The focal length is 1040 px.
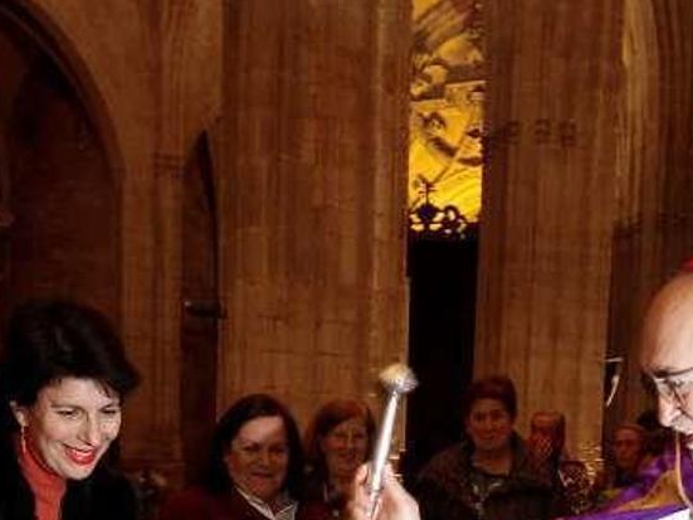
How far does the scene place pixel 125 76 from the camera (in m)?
19.2

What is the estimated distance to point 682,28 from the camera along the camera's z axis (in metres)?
19.7

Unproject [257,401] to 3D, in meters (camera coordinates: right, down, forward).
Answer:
(-0.33, 0.53, 3.95)

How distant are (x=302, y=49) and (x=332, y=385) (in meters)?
2.97

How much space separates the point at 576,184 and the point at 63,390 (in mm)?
10363

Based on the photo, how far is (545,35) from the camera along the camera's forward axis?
12287 mm

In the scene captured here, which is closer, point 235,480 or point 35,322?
point 35,322

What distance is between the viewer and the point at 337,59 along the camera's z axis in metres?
9.31

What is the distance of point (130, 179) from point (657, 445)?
14670mm

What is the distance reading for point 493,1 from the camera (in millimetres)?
14010

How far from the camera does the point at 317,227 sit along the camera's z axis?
9217 millimetres

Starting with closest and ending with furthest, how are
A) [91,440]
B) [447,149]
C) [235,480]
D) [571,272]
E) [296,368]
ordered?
1. [91,440]
2. [235,480]
3. [296,368]
4. [571,272]
5. [447,149]

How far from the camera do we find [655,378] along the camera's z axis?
189 cm

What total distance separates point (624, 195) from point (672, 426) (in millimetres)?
19673

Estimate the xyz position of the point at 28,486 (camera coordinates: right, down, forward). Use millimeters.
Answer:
(-749, 534, 2528)

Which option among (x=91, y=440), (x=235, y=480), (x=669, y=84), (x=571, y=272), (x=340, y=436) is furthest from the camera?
(x=669, y=84)

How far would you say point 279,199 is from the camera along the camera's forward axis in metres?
9.24

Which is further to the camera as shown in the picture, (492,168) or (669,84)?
(669,84)

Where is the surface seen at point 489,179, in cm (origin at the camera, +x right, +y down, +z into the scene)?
(179, -100, 1290)

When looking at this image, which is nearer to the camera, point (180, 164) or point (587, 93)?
point (587, 93)

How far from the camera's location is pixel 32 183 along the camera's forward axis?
823 inches

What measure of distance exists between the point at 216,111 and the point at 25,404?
62.8 ft

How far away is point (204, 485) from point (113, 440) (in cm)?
131
